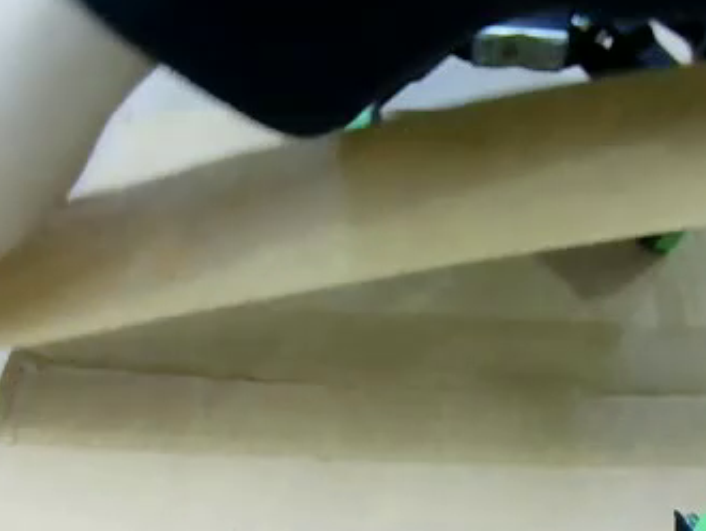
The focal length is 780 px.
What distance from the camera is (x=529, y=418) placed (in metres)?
0.189

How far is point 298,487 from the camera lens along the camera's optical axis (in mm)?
163

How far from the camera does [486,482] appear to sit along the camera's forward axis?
0.165 m

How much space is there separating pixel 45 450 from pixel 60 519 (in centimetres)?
2.1

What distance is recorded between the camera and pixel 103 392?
199 millimetres

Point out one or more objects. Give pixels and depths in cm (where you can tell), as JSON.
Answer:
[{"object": "box", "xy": [452, 478], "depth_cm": 16.5}, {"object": "brown tape strip", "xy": [495, 215]}]

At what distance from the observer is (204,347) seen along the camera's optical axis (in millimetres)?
214

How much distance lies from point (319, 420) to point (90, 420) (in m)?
0.056

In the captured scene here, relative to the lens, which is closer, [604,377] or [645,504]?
[645,504]

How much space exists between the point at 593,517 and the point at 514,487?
19 mm

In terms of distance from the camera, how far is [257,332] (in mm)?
217

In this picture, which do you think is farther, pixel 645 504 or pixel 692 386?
pixel 692 386

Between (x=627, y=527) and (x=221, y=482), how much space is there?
0.089 m

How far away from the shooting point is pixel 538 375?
0.200 m

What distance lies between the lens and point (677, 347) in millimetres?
206

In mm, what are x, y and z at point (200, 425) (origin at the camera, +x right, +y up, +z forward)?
(-36, -36, 177)

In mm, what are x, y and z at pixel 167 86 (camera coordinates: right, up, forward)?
(-122, 119, 497)
